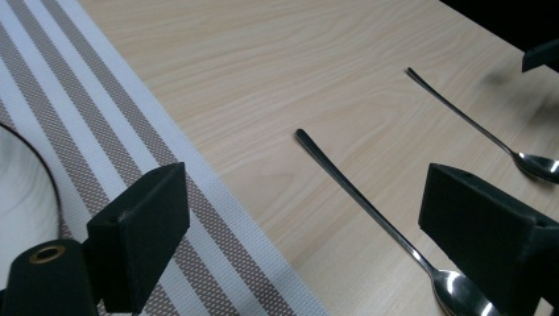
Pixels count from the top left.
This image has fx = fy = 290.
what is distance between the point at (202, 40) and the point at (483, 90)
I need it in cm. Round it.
32 cm
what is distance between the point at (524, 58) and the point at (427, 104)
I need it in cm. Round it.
13 cm
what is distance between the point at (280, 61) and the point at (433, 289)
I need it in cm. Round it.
22 cm
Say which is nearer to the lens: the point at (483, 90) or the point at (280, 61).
The point at (280, 61)
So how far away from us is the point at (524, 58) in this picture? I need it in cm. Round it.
31 cm
